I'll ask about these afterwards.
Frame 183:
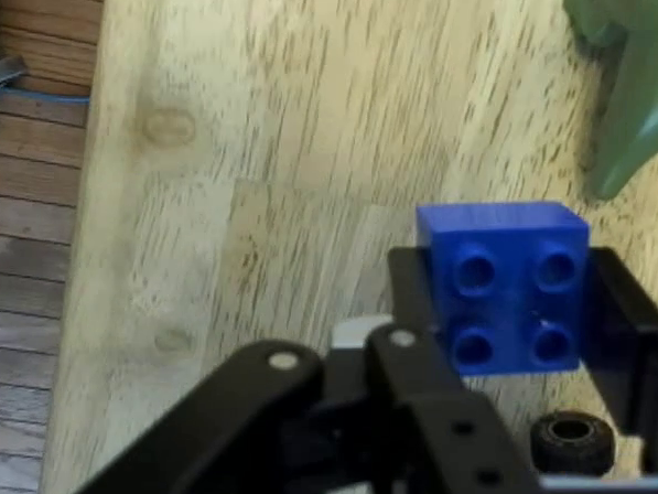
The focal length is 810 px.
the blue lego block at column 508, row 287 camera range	16.0cm
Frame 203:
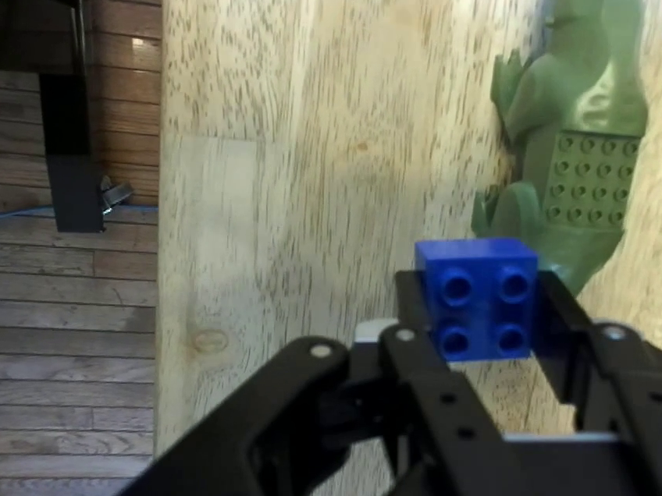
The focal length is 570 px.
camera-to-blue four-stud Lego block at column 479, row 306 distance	15.9cm
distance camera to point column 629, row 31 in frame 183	21.4cm
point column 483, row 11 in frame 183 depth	24.2cm
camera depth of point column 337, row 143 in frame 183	25.1cm
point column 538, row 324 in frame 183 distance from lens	16.0cm
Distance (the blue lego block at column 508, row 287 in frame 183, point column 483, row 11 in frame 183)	11.5cm
